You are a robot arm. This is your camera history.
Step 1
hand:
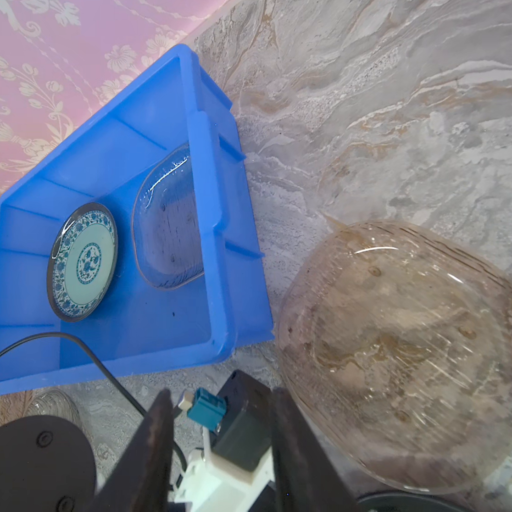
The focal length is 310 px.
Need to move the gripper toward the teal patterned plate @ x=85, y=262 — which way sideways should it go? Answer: Left
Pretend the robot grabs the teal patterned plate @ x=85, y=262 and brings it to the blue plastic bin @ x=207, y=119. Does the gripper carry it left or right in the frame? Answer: Right
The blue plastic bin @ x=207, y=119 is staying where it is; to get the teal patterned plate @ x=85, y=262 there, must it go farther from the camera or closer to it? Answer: Closer
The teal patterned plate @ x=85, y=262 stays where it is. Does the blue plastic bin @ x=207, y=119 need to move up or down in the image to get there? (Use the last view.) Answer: Down
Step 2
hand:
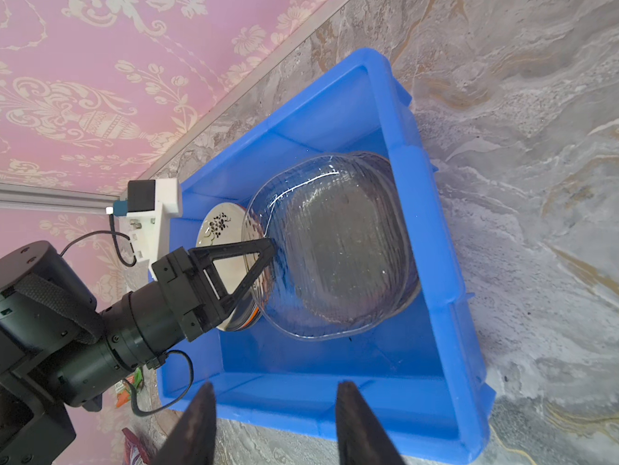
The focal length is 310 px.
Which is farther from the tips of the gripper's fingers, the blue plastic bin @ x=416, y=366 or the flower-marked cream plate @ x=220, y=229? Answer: The flower-marked cream plate
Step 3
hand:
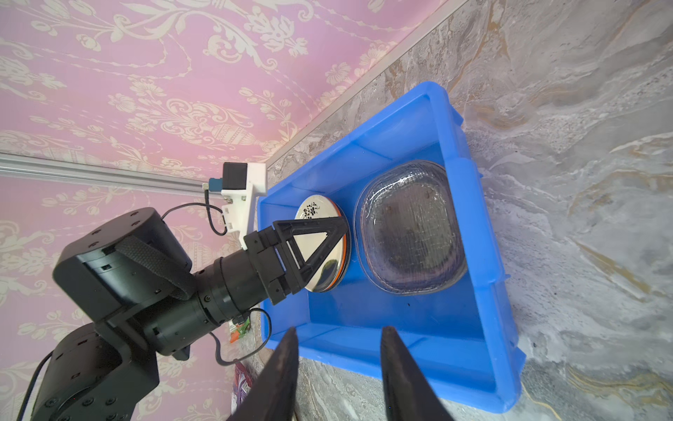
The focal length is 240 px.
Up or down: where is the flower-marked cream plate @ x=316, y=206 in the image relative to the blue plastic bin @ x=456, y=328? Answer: Up
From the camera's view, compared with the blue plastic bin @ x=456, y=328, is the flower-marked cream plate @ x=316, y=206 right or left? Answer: Left
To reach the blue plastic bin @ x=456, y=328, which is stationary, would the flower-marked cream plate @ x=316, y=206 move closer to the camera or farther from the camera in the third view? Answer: Closer
